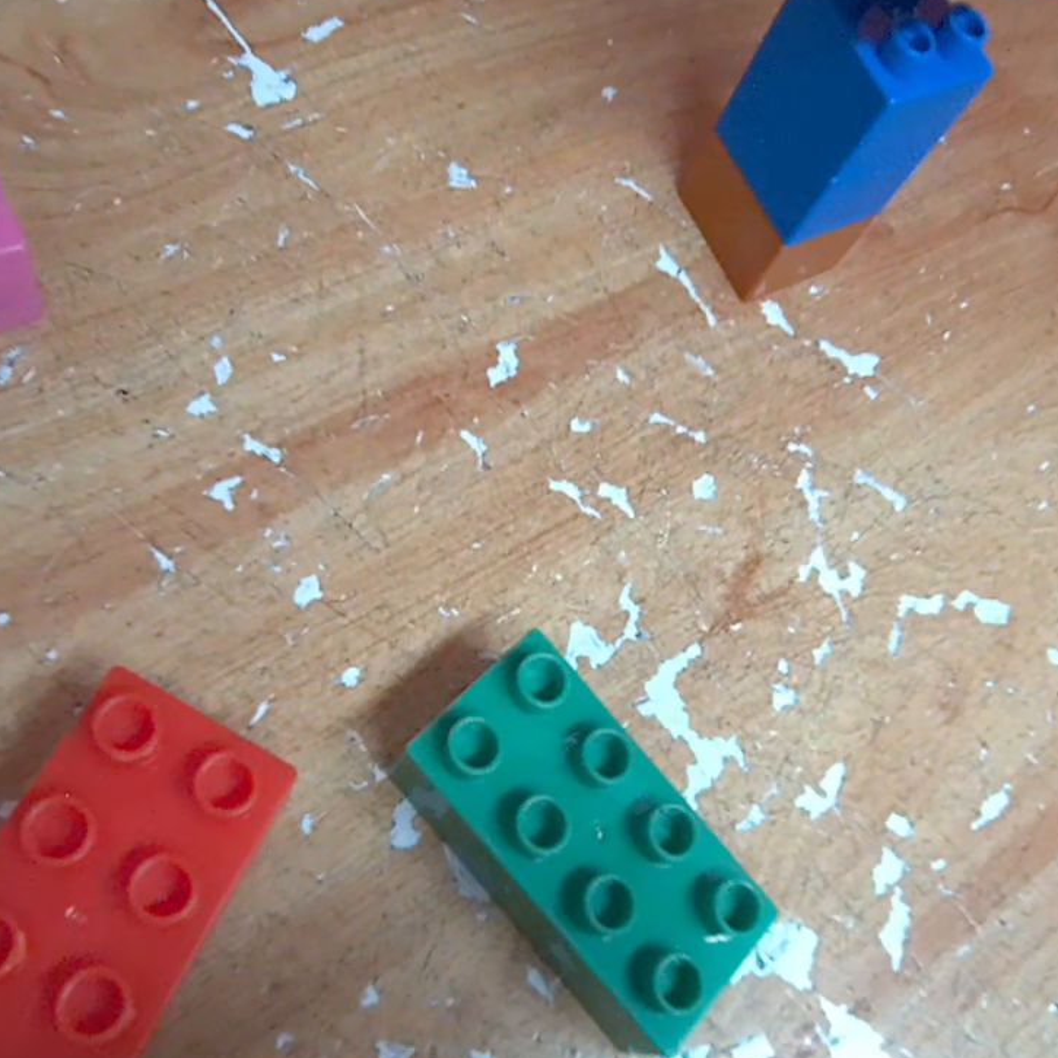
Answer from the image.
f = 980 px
### After rotating the photo 90 degrees clockwise, is the red brick at (60, 923) lower or higher than the green brick at (588, 844)?
higher

### Camera's view: is rightward or leftward the way to push the green brick at (588, 844) so it ends up touching the red brick at (60, 923)?
leftward

